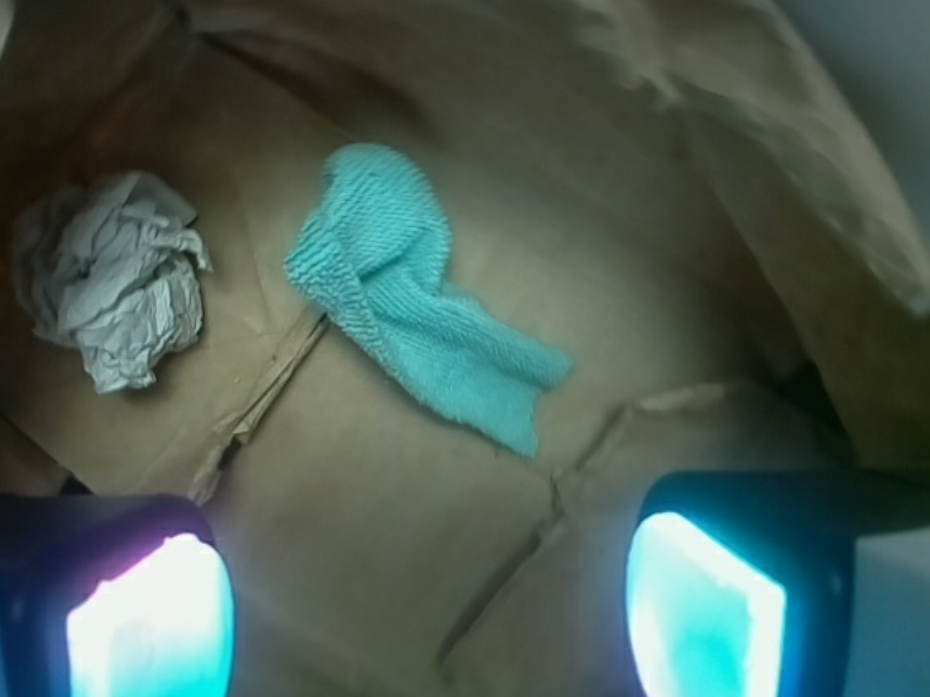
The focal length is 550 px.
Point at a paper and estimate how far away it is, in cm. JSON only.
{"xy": [112, 277], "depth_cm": 15.2}
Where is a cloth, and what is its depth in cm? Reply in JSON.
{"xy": [408, 304], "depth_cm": 15.7}
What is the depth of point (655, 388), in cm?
18.4
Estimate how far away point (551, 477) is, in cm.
18.8
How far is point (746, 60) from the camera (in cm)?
8.8
